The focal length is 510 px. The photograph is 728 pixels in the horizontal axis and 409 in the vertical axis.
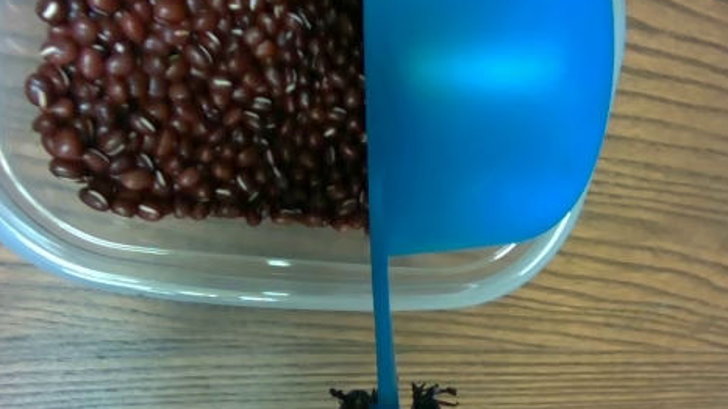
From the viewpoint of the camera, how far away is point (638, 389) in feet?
0.900

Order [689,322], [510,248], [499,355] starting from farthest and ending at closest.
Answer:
[689,322]
[499,355]
[510,248]

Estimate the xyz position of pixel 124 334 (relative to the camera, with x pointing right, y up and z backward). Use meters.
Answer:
(-0.094, -0.052, -0.204)

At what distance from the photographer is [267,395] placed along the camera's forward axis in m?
0.225

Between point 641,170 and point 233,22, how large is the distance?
193 mm

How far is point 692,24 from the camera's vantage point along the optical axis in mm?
220

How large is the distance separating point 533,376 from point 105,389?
0.199 m

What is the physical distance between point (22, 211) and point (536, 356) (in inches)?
8.88

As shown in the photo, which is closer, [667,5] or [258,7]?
[258,7]

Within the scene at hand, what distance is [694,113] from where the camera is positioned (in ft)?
0.764

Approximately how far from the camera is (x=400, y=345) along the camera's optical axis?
0.763ft

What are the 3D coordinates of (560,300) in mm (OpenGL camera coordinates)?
(99, -48, -245)

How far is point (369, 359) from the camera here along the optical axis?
231mm

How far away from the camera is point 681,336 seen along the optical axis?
27.1 centimetres

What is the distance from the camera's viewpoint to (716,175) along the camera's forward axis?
9.65 inches

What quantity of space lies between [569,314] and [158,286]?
0.657ft

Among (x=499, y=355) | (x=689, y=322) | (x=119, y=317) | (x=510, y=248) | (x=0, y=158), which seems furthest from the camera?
(x=689, y=322)

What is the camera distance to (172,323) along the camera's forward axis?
20.7 cm

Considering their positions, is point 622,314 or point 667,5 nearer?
point 667,5

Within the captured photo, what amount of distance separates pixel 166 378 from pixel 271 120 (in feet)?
0.403

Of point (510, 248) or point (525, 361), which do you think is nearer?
point (510, 248)

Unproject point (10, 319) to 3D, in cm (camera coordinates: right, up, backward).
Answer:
(-12.9, -4.3, -19.4)

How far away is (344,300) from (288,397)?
110 millimetres
